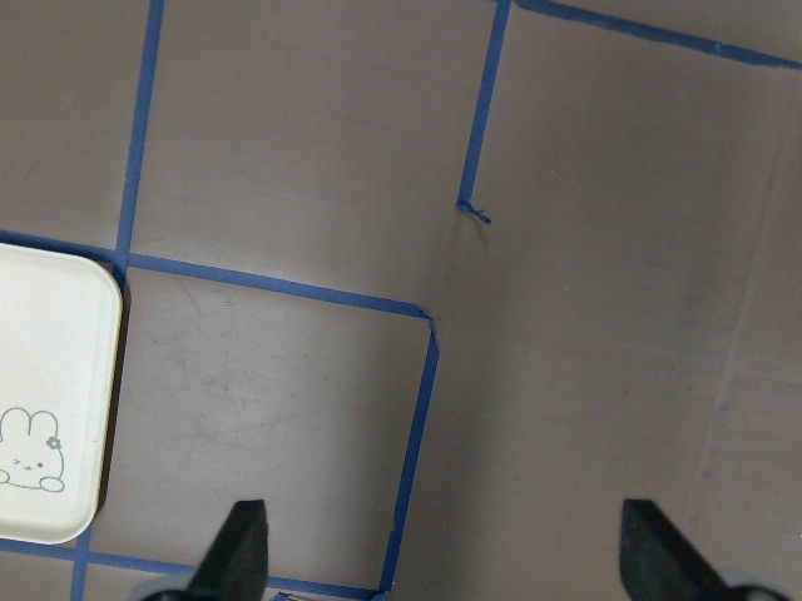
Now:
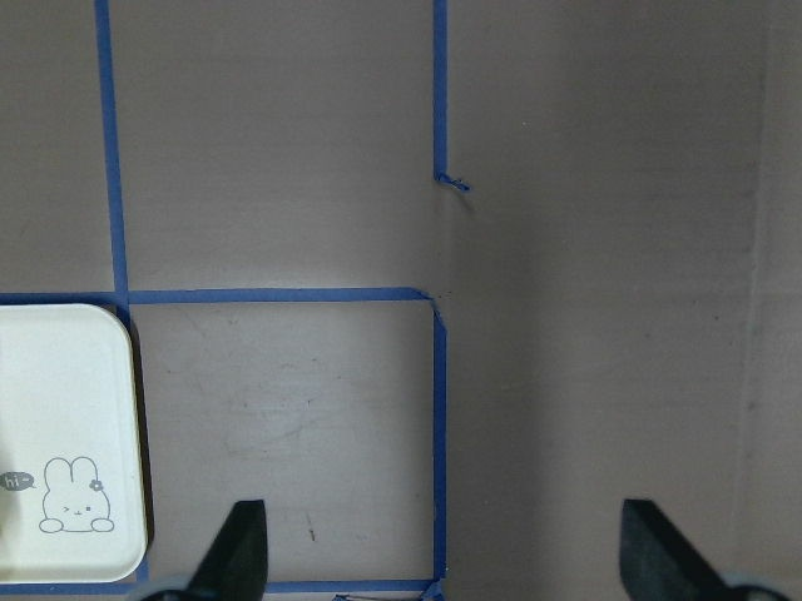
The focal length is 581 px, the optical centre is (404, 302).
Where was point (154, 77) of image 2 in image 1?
[202, 45]
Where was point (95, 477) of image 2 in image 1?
[55, 435]
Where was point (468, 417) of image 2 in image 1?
[442, 439]
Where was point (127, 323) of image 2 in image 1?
[121, 285]
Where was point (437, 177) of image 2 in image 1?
[461, 203]
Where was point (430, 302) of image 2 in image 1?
[429, 321]
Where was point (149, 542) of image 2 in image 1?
[98, 510]
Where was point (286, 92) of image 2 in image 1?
[331, 89]
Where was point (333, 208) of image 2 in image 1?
[354, 212]
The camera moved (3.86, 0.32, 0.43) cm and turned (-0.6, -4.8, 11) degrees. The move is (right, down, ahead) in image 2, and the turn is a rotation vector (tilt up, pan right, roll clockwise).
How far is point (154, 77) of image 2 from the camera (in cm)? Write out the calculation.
Match in image 1: (202, 45)
Lens distortion: small
With the camera's turn undone = (202, 45) rotated by (0.6, 4.8, -11) degrees = (210, 83)
Shift in x = 210 - 154 = 56 px
Pixels from centre = 210 - 404 = -194 px
Depth = (focal length * move right - pixels from centre * move ahead) / shift = (581 * 3.86 - (-194) * 0.43) / 56 = (2242.66 - (-83.42)) / 56 = 2326.08 / 56 = 41.5 cm
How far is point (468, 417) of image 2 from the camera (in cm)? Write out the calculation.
Match in image 1: (442, 439)
Lens distortion: small
With the camera's turn undone = (442, 439) rotated by (0.6, 4.8, -11) degrees = (516, 420)
Shift in x = 516 - 468 = 48 px
Pixels from centre = 516 - 404 = 112 px
Depth = (focal length * move right - pixels from centre * move ahead) / shift = (581 * 3.86 - 112 * 0.43) / 48 = (2242.66 - 48.16) / 48 = 2194.5 / 48 = 45.7 cm
